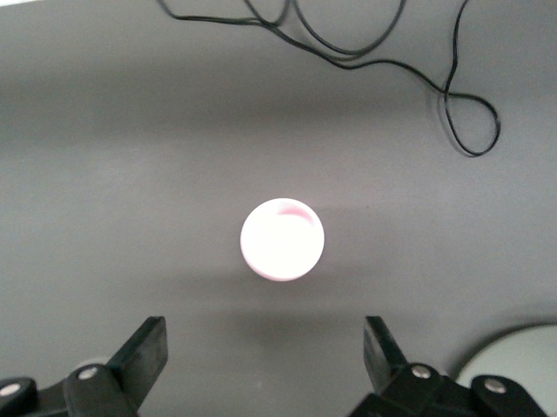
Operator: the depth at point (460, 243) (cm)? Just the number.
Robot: 37
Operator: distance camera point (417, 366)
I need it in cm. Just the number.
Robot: 11
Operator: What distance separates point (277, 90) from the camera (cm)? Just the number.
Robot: 39
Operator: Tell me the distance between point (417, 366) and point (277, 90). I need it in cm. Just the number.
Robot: 35
